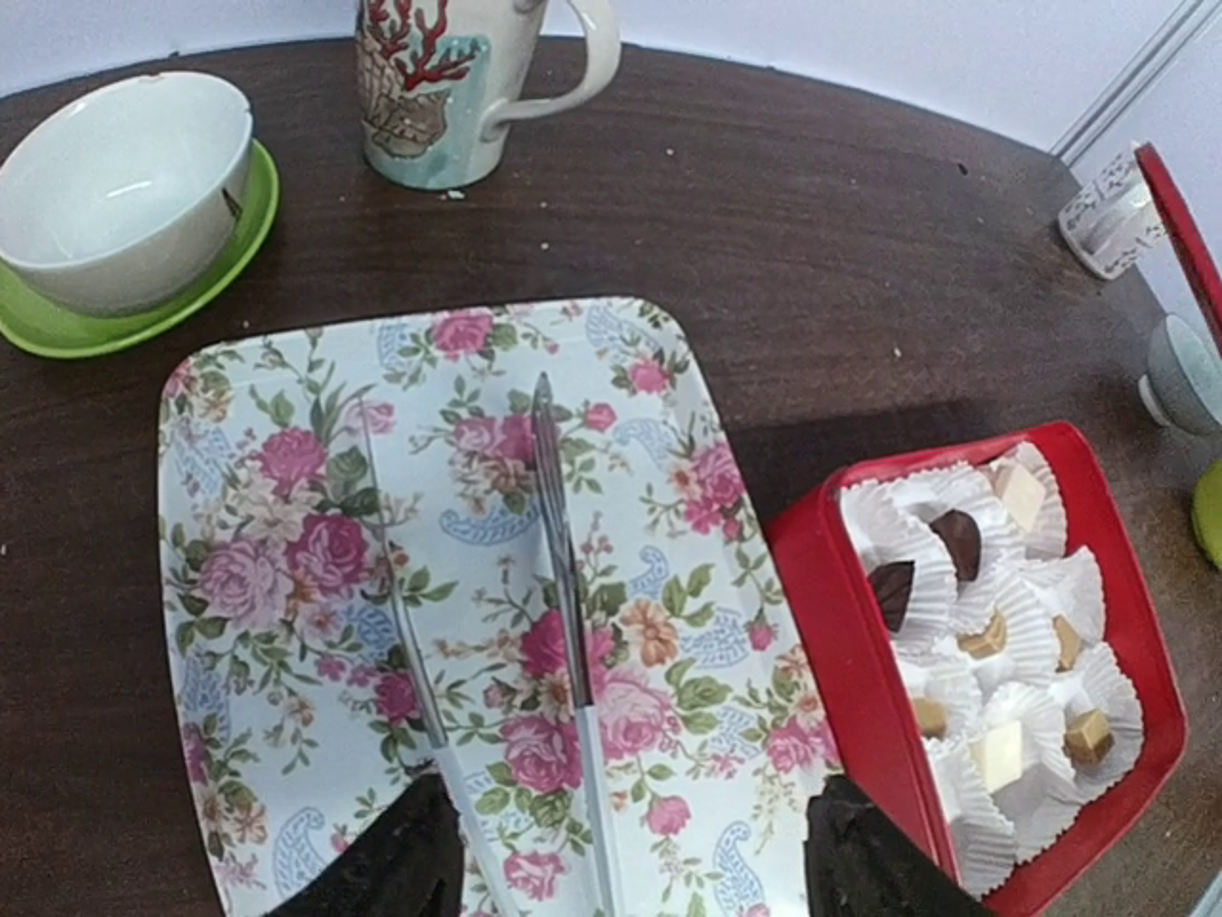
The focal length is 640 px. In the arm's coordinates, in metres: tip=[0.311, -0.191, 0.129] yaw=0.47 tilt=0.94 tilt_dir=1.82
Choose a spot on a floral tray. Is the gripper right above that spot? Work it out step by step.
Floral tray: pixel (302, 740)
Spot straight below the gripper: (531, 791)
Gap right in the image ≈ -0.076 m
Gap up in the image ≈ 0.009 m
Image right, in the arm's axes = (cos(yaw), sin(yaw)) = (cos(0.47), sin(0.47)) = (0.892, 0.453)
Image up, in the arm's axes = (-sin(yaw), cos(yaw)) = (-0.453, 0.892)
Move = gap right × image right + gap up × image up = -0.076 × (0.892, 0.453) + 0.009 × (-0.453, 0.892) = (-0.072, -0.026) m
New position = tip + move = (0.311, -0.191) + (-0.072, -0.026) = (0.239, -0.217) m
Length of the move = √((-0.072)² + (-0.026)²) = 0.077 m
Lined up (within 0.02 m)? 0.077 ≥ 0.02, so no
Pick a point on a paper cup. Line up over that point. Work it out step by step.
Paper cup: pixel (982, 831)
Spot straight below the gripper: (531, 791)
Gap right in the image ≈ 0.182 m
Gap up in the image ≈ -0.031 m
Image right, in the arm's axes = (cos(yaw), sin(yaw)) = (cos(0.47), sin(0.47)) = (0.892, 0.453)
Image up, in the arm's axes = (-sin(yaw), cos(yaw)) = (-0.453, 0.892)
Move = gap right × image right + gap up × image up = 0.182 × (0.892, 0.453) + (-0.031) × (-0.453, 0.892) = (0.176, 0.055) m
New position = tip + move = (0.311, -0.191) + (0.176, 0.055) = (0.487, -0.136) m
Length of the move = √(0.176² + 0.055²) = 0.184 m
Lined up before the move (within 0.02 m)? 0.184 ≥ 0.02, so no
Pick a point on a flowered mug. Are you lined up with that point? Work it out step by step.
Flowered mug: pixel (443, 65)
Spot straight below the gripper: (531, 791)
Gap right in the image ≈ -0.070 m
Gap up in the image ≈ 0.253 m
Image right, in the arm's axes = (cos(yaw), sin(yaw)) = (cos(0.47), sin(0.47)) = (0.892, 0.453)
Image up, in the arm's axes = (-sin(yaw), cos(yaw)) = (-0.453, 0.892)
Move = gap right × image right + gap up × image up = -0.070 × (0.892, 0.453) + 0.253 × (-0.453, 0.892) = (-0.177, 0.194) m
New position = tip + move = (0.311, -0.191) + (-0.177, 0.194) = (0.134, 0.003) m
Length of the move = √((-0.177)² + 0.194²) = 0.263 m
Lined up (within 0.02 m)? 0.263 ≥ 0.02, so no
